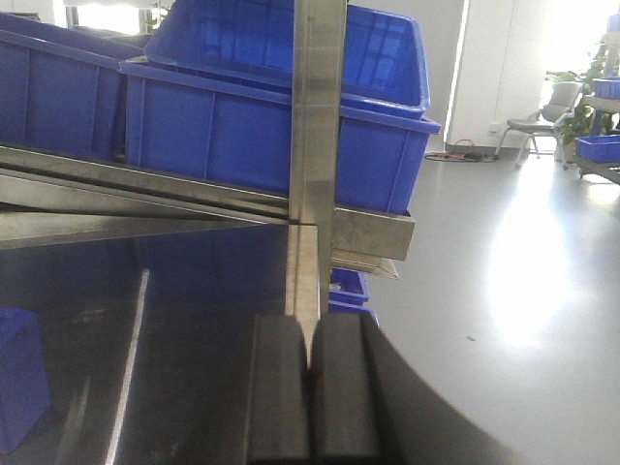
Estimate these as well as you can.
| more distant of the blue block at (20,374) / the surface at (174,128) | the surface at (174,128) |
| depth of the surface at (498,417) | 1.48 metres |
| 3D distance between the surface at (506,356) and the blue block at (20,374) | 1.77 metres |
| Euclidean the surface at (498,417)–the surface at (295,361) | 1.61 metres |
